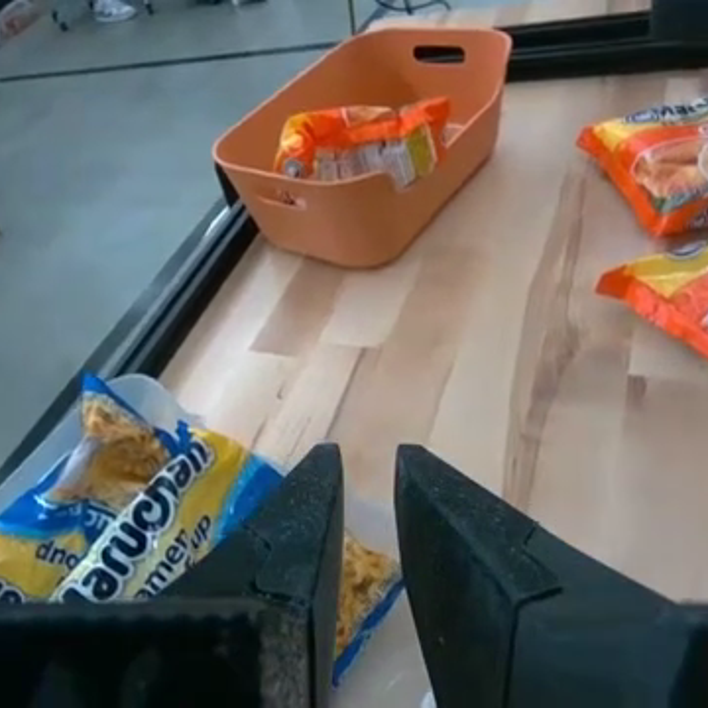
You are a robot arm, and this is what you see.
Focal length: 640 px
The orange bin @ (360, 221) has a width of 0.22 meters.
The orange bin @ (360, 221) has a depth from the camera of 0.40 meters.
